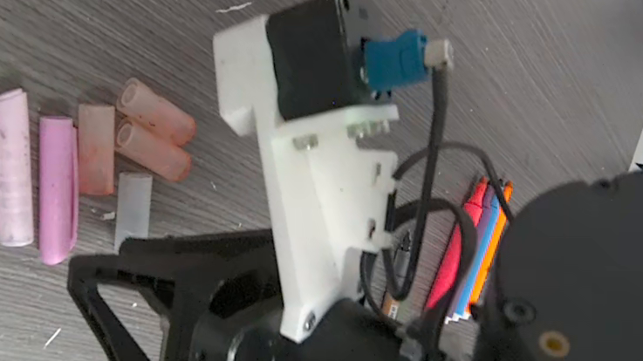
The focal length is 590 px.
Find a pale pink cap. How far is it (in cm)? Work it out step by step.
Position in the image: (144, 105)
Opposite edges: (122, 91), (192, 137)
Apparent size = sqrt((192 - 122)**2 + (137 - 91)**2) = 84 px
True size ~ 3.8 cm
Distance = focal length * true size / apparent size = 590 * 3.8 / 84 = 26.7 cm
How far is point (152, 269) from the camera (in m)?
0.20
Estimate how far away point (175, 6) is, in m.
0.28
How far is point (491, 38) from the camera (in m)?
0.48
